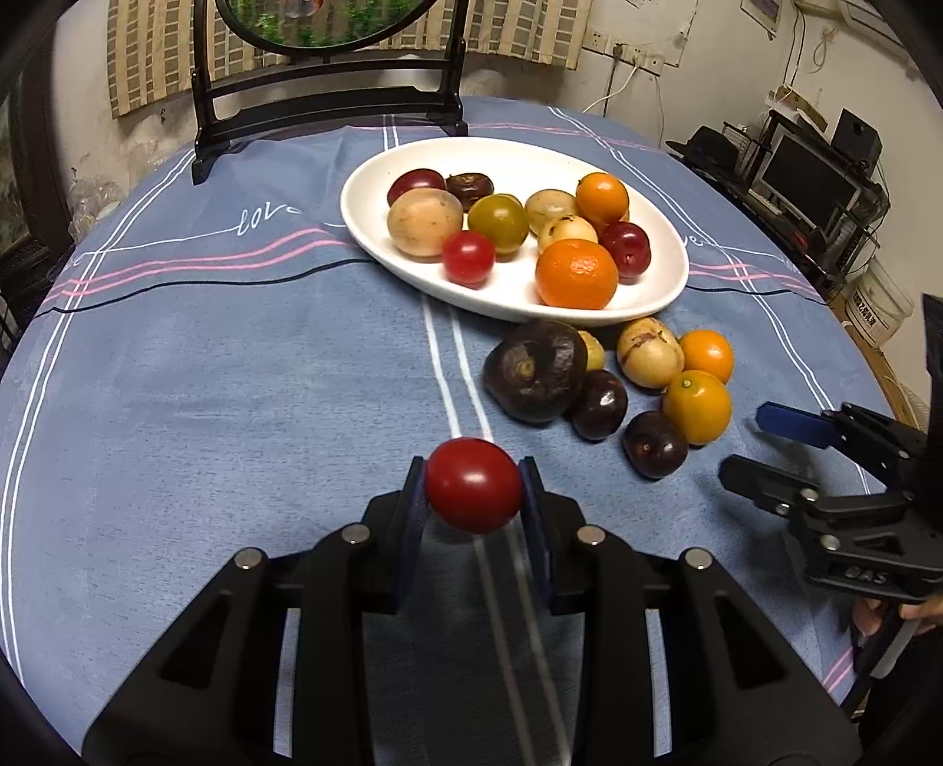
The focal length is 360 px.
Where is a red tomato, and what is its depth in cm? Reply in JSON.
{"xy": [472, 482], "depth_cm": 10.0}
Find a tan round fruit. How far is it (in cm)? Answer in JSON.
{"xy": [571, 227], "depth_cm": 20.1}
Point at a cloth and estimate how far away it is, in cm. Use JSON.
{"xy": [178, 426], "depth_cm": 13.2}
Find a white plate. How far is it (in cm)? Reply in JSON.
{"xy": [518, 168], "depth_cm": 30.9}
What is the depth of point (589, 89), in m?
0.892
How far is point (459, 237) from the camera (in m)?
0.190
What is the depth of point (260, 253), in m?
0.211
